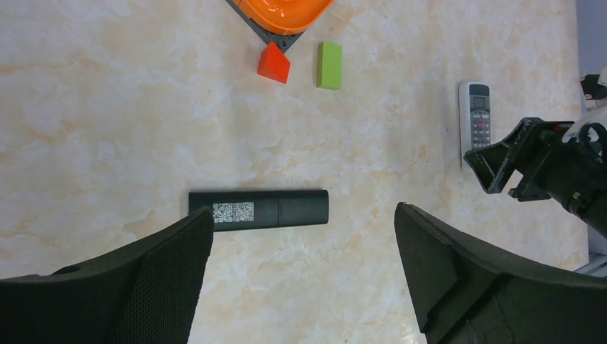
How far to the left or right of where the gripper is pointing is the orange plastic dish at x=285, y=17? Answer in a sentence.
The arm's lateral step to align the jaws with the orange plastic dish at x=285, y=17 is 2.4 centimetres left.
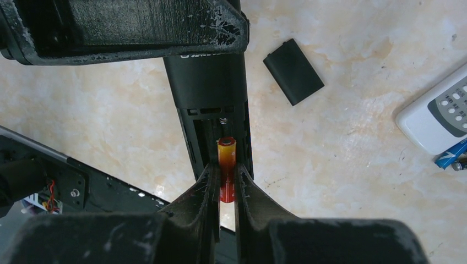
How far to the left or right of where the gripper is pointing is the remote control at x=432, y=120? Answer in a sentence.
The arm's lateral step to align the jaws with the remote control at x=432, y=120 is 19.4 centimetres right.
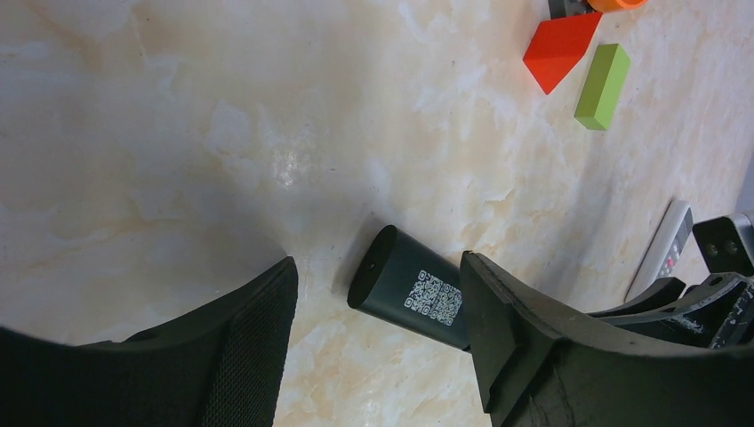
How far to the left or right of where the gripper is pointing is the white remote at x=674, y=230? Answer in a sentence.
The arm's lateral step to align the jaws with the white remote at x=674, y=230 is 30.7 centimetres right.
